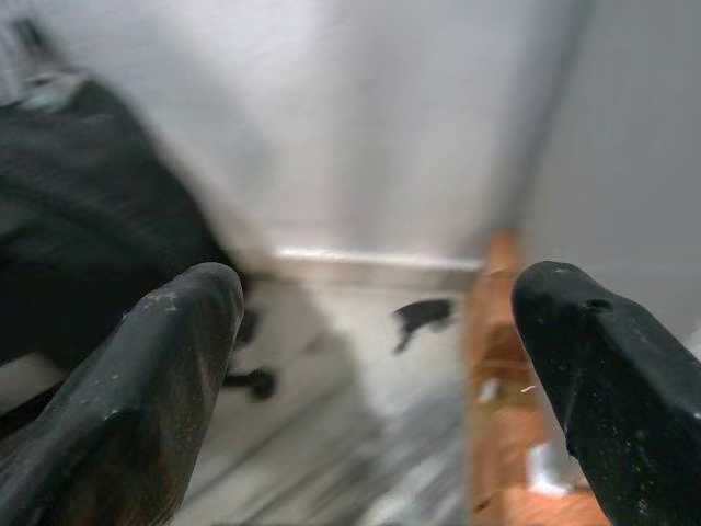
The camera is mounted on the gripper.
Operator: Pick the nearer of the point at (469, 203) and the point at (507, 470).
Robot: The point at (507, 470)
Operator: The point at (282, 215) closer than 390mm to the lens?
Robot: No
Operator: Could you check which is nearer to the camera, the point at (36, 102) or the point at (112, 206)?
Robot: The point at (112, 206)
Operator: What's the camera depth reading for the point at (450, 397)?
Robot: 794mm
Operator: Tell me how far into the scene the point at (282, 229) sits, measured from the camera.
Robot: 845mm
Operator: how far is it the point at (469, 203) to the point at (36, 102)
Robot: 624mm
